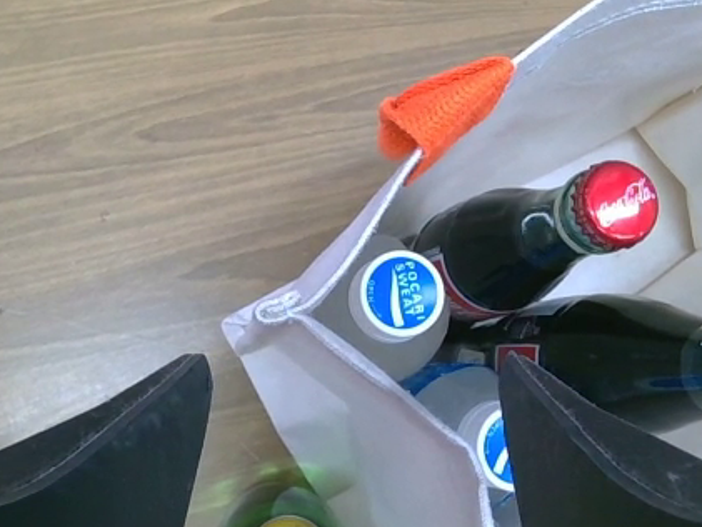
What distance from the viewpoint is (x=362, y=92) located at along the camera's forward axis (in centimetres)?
44.9

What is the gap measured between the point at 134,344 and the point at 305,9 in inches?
9.81

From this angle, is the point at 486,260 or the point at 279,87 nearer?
the point at 486,260

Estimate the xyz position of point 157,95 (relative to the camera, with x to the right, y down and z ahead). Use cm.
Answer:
(-12.3, -10.7, 42.6)

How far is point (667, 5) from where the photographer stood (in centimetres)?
22.5

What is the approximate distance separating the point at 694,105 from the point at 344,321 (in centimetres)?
31.1

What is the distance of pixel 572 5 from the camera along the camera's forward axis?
1.598ft

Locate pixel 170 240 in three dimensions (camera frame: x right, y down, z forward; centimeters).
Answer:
(-11.2, -1.4, 41.4)

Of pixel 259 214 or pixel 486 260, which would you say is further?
pixel 259 214

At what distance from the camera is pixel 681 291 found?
1.431 ft

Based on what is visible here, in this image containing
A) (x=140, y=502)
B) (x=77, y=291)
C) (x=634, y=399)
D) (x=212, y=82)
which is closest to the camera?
(x=140, y=502)

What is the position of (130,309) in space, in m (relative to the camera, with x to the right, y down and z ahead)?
(-0.134, 0.028, 0.404)

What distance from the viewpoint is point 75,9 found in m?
0.426

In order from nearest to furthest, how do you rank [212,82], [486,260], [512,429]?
[512,429], [486,260], [212,82]

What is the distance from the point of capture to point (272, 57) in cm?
44.2

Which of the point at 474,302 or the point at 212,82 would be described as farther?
the point at 212,82

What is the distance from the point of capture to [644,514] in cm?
6.7

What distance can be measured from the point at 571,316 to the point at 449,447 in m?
0.112

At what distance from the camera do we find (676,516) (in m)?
0.060

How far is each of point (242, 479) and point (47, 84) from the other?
273 millimetres

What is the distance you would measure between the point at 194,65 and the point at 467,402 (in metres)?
0.299

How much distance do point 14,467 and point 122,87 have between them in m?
0.379

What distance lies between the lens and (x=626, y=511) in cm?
7.3
